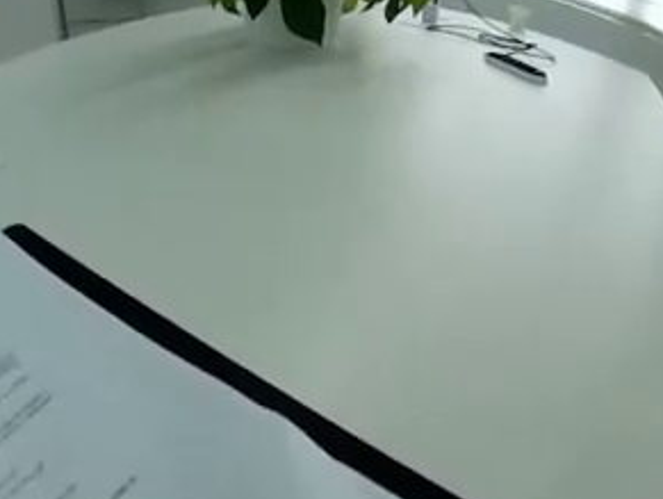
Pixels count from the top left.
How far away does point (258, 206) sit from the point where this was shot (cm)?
Maybe 27.7cm.
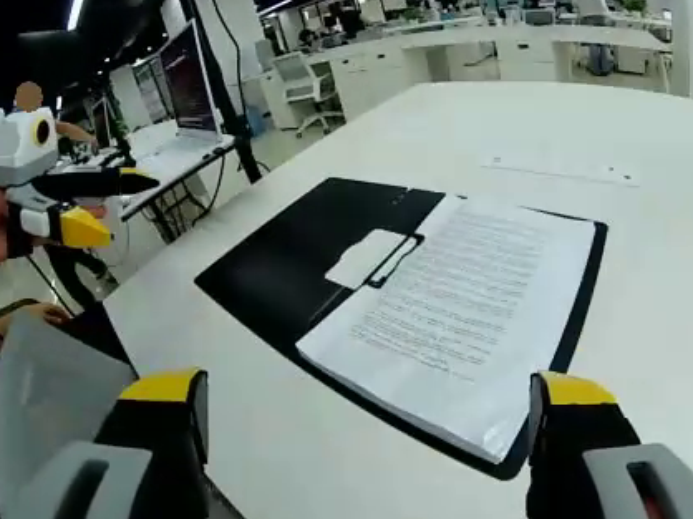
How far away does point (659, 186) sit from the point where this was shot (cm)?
Maybe 35.7cm.
